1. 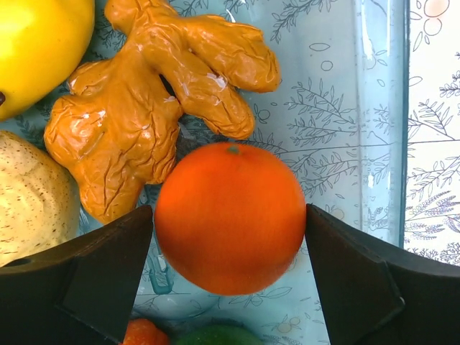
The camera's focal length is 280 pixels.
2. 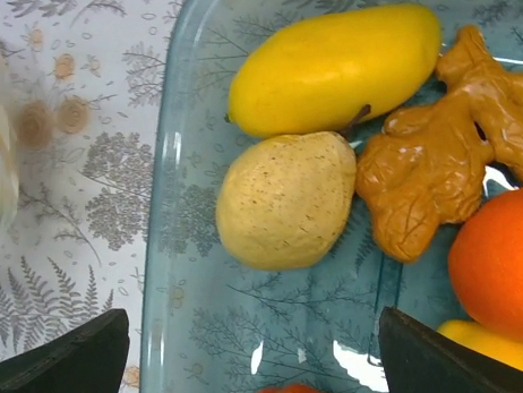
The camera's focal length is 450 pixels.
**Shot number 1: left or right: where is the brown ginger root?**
Left

